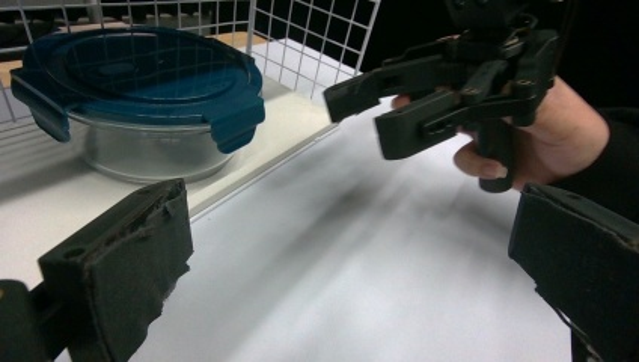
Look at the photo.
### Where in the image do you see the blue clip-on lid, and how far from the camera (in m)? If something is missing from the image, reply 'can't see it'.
(136, 76), 0.219 meters

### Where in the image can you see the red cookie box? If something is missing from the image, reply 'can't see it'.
can't see it

